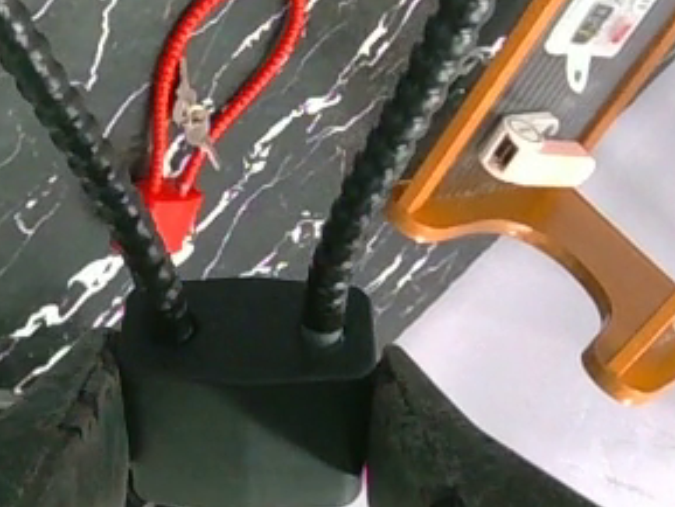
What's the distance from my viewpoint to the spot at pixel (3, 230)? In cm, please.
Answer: Its depth is about 39.1 centimetres.
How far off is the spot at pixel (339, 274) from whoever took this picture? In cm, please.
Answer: The camera is 12.6 centimetres from the spot at pixel (339, 274).
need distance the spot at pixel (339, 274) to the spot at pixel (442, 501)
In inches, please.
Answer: Approximately 1.7 inches.
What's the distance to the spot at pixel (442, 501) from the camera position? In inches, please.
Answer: The depth is 3.4 inches.
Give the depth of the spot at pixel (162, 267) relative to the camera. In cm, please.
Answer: Roughly 12.5 centimetres from the viewpoint.
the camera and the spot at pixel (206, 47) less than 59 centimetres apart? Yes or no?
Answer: yes
